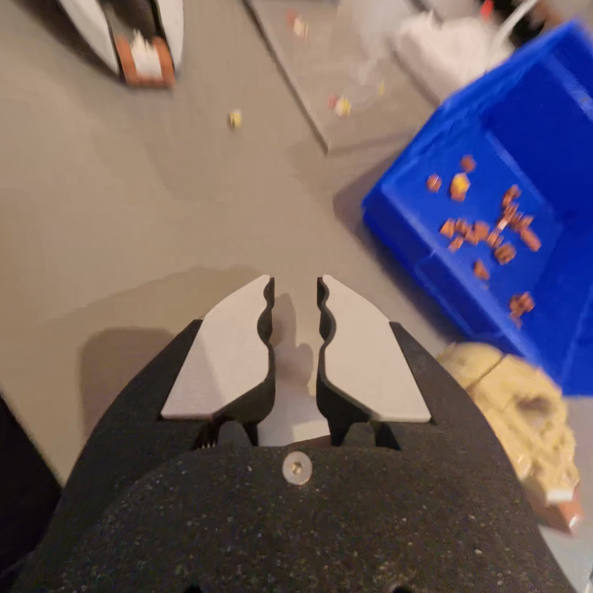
**What's the depth of the spot at column 212, row 325 in this frame, in millimeters?**
91 mm.

**Does the spot at column 1, row 415 or the spot at column 232, row 46 sit farther from the camera?**
The spot at column 232, row 46.

**What's the range from the camera to the spot at column 294, row 205, in millimeters?**
207 mm.

**What's the distance between the spot at column 324, row 443 and the spot at column 79, row 286, in millimeters?**
181 mm.

**The spot at column 79, row 286 is how far from the camera, in millimeters?**
145 mm.

**the depth at the spot at column 324, row 443, in millimeters?**
168 mm.

